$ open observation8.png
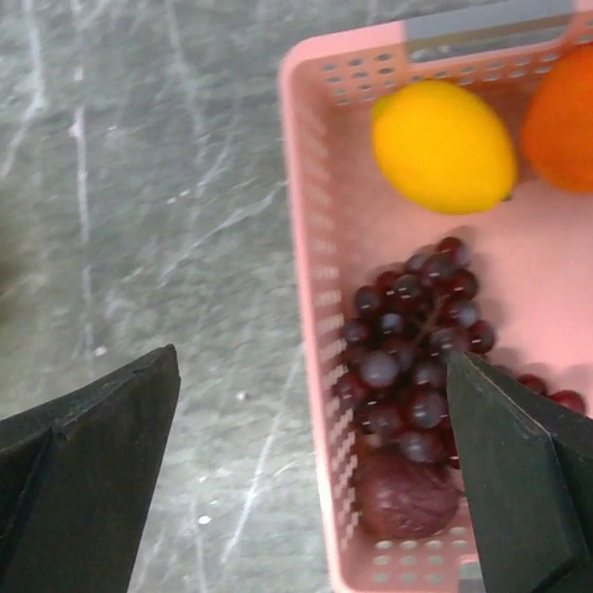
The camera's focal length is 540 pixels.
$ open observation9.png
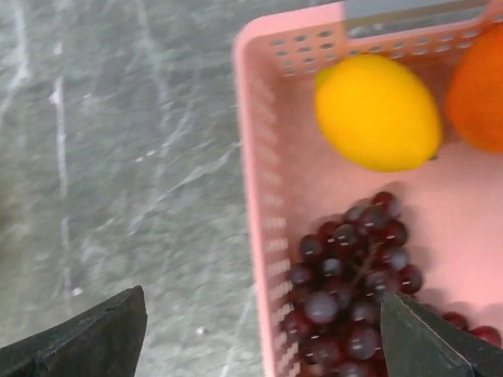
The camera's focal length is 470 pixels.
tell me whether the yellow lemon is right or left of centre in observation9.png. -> right
